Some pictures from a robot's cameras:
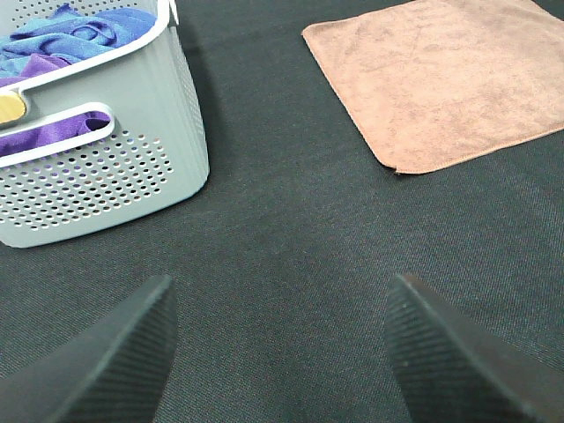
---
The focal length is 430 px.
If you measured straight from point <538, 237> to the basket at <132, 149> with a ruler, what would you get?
Estimated: 37.1 cm.

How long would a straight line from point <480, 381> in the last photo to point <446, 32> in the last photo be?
I'd say 63.6 cm.

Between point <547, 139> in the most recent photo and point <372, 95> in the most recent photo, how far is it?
approx 19.9 cm

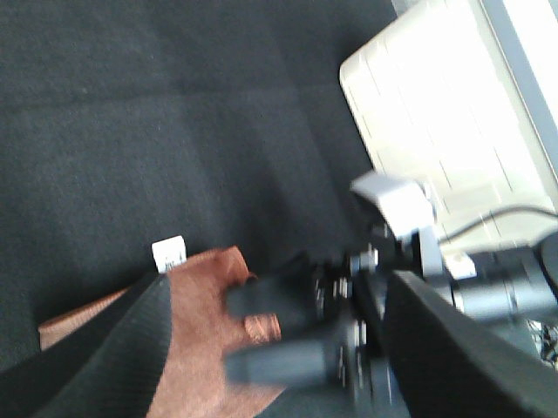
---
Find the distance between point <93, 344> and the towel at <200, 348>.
Best guess: 27.0 cm.

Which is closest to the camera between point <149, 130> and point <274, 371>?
Point <274, 371> is the nearer one.

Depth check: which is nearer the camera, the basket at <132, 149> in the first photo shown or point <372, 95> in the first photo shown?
The basket at <132, 149> in the first photo shown is nearer the lens.

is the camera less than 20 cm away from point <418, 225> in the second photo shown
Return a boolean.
False

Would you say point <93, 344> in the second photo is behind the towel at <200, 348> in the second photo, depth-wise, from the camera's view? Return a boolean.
False

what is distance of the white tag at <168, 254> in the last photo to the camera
The white tag at <168, 254> in the last photo sits about 34.6 cm away.

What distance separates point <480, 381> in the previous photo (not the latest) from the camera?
That's 7.2 cm.

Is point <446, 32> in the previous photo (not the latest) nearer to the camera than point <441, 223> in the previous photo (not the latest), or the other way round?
Point <441, 223> in the previous photo (not the latest) is nearer.

